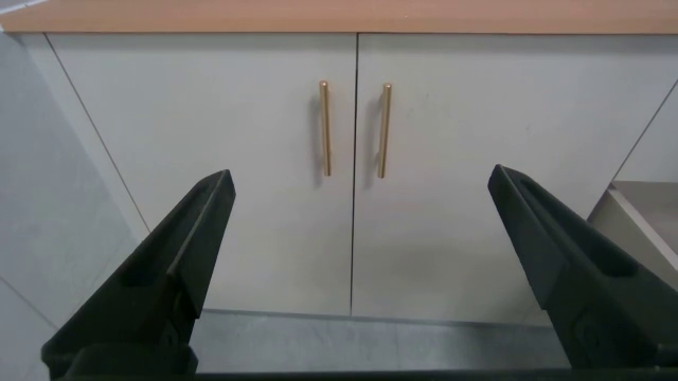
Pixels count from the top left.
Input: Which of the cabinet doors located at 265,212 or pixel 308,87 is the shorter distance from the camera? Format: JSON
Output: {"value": "pixel 308,87"}
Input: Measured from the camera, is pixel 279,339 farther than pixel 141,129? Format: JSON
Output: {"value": true}
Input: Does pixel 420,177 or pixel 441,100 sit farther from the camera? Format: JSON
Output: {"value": "pixel 420,177"}
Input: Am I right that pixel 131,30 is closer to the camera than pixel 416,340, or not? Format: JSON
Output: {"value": true}
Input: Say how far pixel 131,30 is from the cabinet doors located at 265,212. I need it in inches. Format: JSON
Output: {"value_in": 13.0}
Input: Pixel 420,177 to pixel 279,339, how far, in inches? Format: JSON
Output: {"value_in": 23.8}
